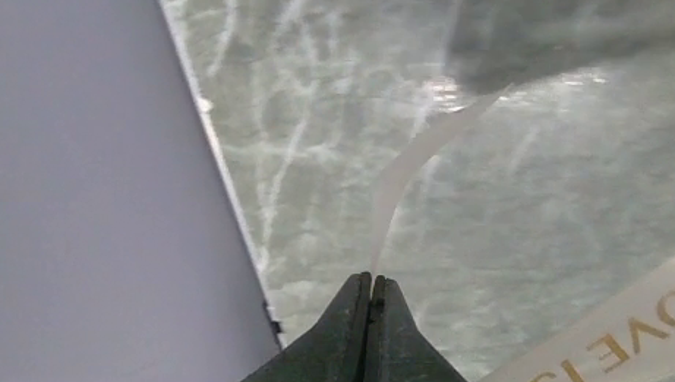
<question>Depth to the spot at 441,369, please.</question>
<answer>8.8 cm.</answer>
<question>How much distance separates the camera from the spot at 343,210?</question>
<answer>24.2 cm.</answer>
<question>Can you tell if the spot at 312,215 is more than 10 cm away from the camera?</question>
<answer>Yes.</answer>
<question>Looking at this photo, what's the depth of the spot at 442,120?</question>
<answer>21.1 cm.</answer>
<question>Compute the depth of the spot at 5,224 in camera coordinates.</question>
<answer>20.3 cm.</answer>
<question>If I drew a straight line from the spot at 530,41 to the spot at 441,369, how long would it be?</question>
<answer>13.0 cm.</answer>
